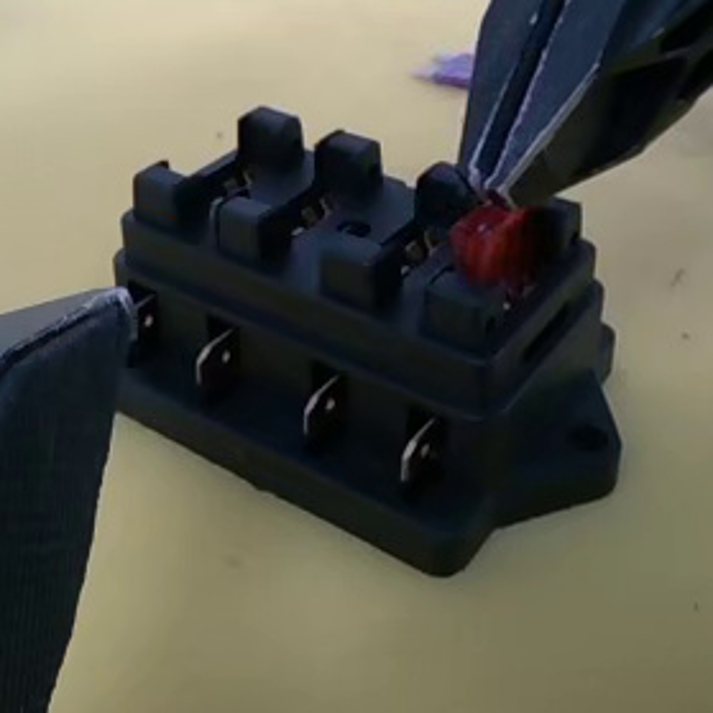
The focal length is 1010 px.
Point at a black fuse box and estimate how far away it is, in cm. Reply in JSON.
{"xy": [417, 405], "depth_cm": 12.8}
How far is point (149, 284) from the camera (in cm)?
15.0
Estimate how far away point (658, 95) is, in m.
0.120
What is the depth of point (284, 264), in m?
0.140
